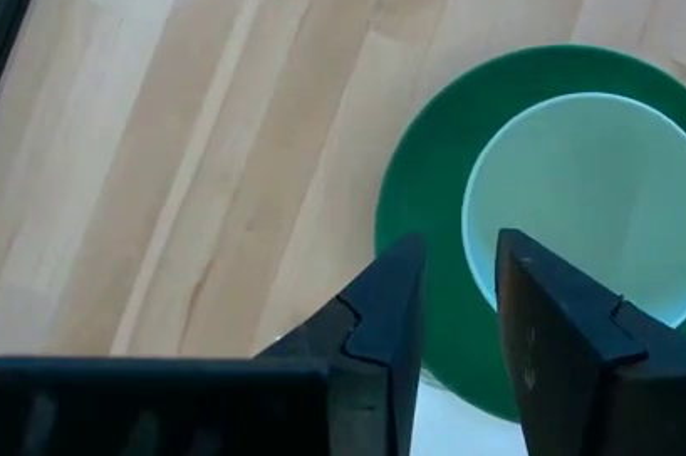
Measured along the approach axis, the fingertips are short of the dark green plate seen at column 535, row 74 by 27.0 cm.
To reach the dark green plate seen at column 535, row 74, the hand has to go right.
